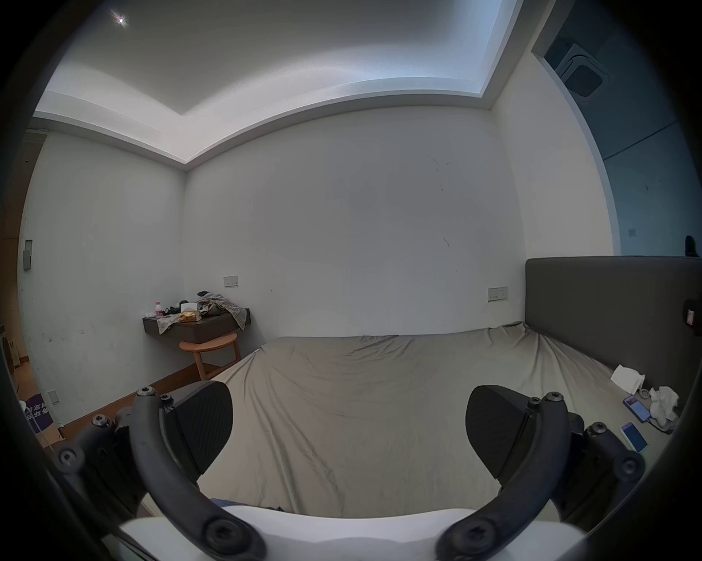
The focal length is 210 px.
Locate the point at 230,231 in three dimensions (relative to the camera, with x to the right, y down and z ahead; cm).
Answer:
(-110.6, -46.4, 166.2)

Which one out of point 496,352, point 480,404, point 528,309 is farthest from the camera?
point 528,309

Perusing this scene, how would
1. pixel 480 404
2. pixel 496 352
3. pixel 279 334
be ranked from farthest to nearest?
pixel 279 334 → pixel 496 352 → pixel 480 404

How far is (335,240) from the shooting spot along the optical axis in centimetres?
149.1

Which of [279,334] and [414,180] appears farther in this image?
[279,334]

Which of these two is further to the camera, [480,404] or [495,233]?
[495,233]

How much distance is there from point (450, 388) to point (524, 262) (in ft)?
3.93

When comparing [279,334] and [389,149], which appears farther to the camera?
[279,334]

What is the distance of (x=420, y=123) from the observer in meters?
1.30

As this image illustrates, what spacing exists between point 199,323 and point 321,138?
1.70 m

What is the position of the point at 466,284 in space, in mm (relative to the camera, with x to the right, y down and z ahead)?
(820, 22, 1337)

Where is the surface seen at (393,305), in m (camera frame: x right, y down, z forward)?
(0.299, 0.166, 1.444)

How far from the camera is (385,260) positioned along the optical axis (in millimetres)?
1436

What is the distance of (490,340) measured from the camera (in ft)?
3.58

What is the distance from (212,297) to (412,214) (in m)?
1.70

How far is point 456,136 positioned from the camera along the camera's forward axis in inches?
49.42

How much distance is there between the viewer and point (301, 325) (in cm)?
158.4

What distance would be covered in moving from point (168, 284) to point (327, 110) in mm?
2260

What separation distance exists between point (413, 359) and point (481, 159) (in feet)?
5.08

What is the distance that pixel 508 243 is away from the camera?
1249 millimetres

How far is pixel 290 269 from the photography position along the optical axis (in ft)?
5.15

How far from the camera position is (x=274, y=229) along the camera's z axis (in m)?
1.58

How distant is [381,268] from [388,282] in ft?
0.36
